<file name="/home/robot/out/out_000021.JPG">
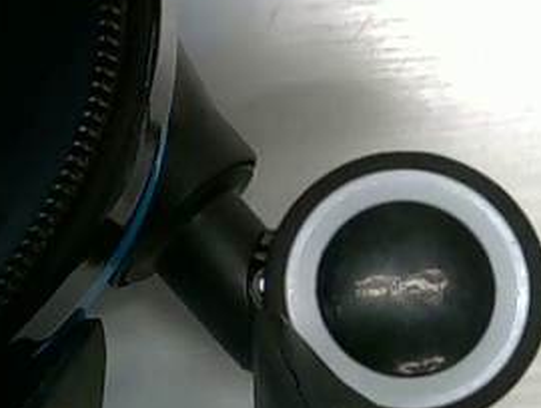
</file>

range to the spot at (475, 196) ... 15.6cm.
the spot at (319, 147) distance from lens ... 20.4cm.
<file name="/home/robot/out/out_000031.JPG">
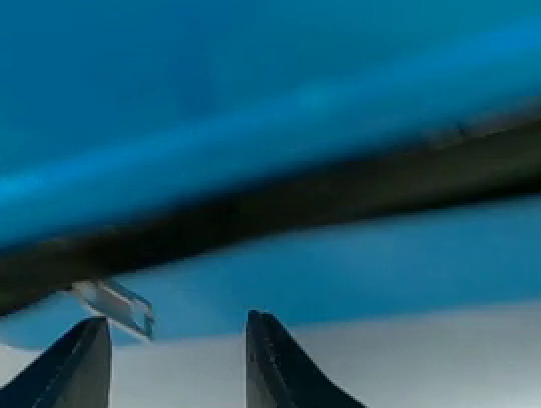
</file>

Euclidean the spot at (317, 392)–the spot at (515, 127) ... 7.6cm.
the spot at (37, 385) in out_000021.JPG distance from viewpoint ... 10.4cm.
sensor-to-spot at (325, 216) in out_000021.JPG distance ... 15.8cm.
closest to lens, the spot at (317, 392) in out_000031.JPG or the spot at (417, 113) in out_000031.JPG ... The spot at (317, 392) in out_000031.JPG.
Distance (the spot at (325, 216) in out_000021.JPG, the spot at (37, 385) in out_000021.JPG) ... 7.2cm.
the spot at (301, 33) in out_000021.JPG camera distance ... 20.6cm.
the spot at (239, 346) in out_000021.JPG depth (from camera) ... 16.9cm.
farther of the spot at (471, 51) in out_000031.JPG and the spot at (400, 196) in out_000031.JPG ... The spot at (400, 196) in out_000031.JPG.
